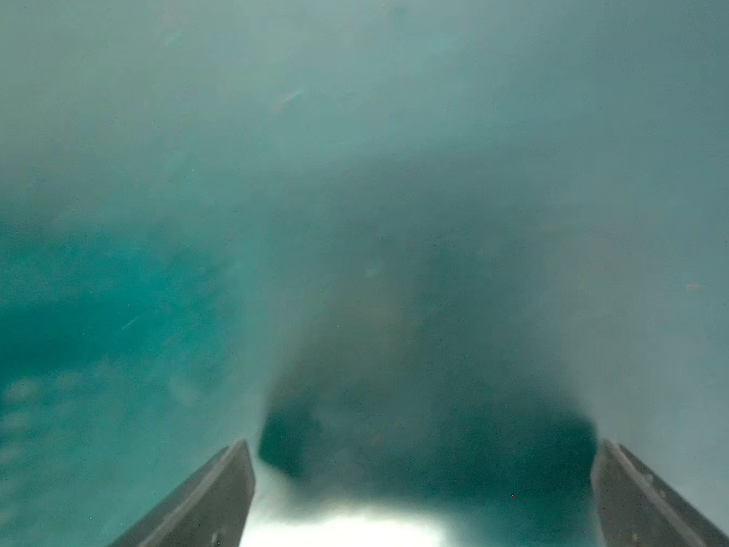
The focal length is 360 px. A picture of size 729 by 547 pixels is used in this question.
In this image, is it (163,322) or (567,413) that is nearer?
(567,413)

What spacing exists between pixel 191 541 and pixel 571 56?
0.143 meters

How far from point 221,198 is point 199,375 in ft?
0.159

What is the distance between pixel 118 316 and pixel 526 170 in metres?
0.125

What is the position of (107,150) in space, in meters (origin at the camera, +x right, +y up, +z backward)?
(-0.077, 0.035, -0.119)

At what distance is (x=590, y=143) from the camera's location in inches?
3.72

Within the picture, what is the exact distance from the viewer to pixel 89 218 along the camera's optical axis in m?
0.119

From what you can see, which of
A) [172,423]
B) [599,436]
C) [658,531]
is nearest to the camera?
[658,531]

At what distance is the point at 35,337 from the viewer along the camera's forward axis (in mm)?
120

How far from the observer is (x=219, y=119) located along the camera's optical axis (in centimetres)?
11.3

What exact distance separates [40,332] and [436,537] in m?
0.128

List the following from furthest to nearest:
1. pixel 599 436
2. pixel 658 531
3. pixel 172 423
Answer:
pixel 172 423 → pixel 599 436 → pixel 658 531

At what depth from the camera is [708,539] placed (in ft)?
0.181

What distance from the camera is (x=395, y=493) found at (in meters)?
0.101

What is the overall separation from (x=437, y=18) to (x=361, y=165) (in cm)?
4.6

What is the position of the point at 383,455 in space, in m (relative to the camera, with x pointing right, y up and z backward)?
(0.006, -0.047, -0.102)

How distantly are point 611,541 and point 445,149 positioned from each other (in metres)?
0.101

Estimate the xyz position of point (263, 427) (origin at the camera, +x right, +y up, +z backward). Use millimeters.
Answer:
(-28, -41, -108)

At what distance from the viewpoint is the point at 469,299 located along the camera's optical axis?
0.325 feet

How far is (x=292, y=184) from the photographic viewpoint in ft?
0.358

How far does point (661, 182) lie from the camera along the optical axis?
9.1 cm

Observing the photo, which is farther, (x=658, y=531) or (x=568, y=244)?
(x=568, y=244)

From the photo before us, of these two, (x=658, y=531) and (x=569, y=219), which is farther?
(x=569, y=219)
